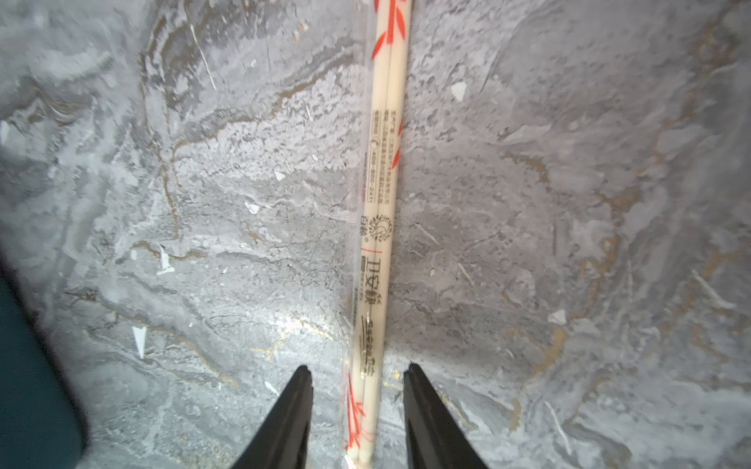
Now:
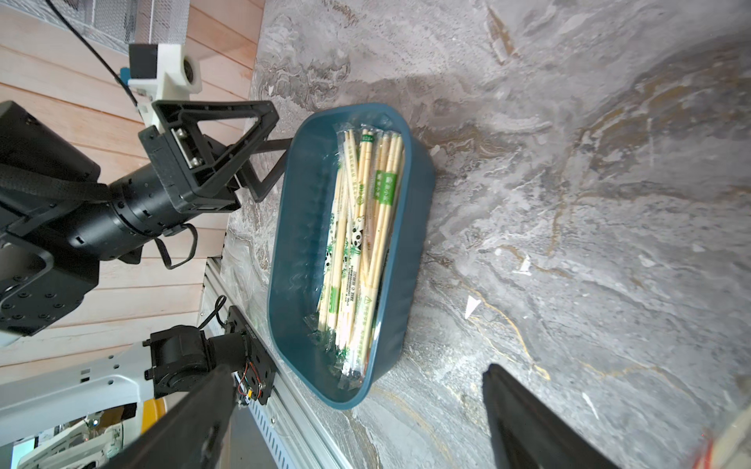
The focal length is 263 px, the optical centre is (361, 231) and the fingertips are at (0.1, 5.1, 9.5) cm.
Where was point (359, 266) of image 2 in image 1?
out of view
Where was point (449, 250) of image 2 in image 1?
[87, 276]
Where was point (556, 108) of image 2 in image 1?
[106, 29]
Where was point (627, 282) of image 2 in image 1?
[248, 238]
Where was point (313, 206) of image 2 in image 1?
out of view
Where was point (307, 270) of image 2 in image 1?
out of view
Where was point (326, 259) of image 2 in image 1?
out of view
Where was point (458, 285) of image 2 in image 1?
[116, 320]
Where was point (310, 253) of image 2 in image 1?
out of view
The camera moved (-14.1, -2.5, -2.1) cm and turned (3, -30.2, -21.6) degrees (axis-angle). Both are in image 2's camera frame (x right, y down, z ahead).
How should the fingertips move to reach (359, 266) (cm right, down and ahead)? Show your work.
Same point in image 1: out of view, so can't triangulate
Depth ≈ 25.7 cm
Right of the camera ≈ -0.1 cm
Down from the camera ≈ 3.2 cm
From the fingertips = (right, down, depth) - fingertips = (-0.1, 3.2, 25.7) - (0.1, 5.1, 9.5) = (-0.2, -1.9, 16.2) cm
Between the fingers? no
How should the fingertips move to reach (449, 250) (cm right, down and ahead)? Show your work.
Same point in image 1: (87, 276)
Lens distortion: small
With the camera's turn undone = (87, 276) rotated by (-3, 30.2, 21.6) degrees = (283, 222)
Disparity in x = 283 - 449 = -166 px
Pixels from centre = 283 - 361 = -78 px
Depth = (focal length * move right - pixels from centre * move ahead) / disparity = (263 * (-14.1) - (-78) * (-2.1)) / (-166) = (-3708.3 - 163.8) / (-166) = -3872.1 / (-166) = 23.3 cm
Right of the camera = (x - centre x) * depth / focal length = (449 - 361) * 23.3 / 263 = 7.8 cm
Down from the camera = (y - centre y) * depth / focal length = (250 - 231) * 23.3 / 263 = 1.7 cm
From the fingertips = (right, down, depth) - fingertips = (7.8, 1.7, 23.3) - (0.1, 5.1, 9.5) = (7.7, -3.4, 13.8) cm
Between the fingers? no
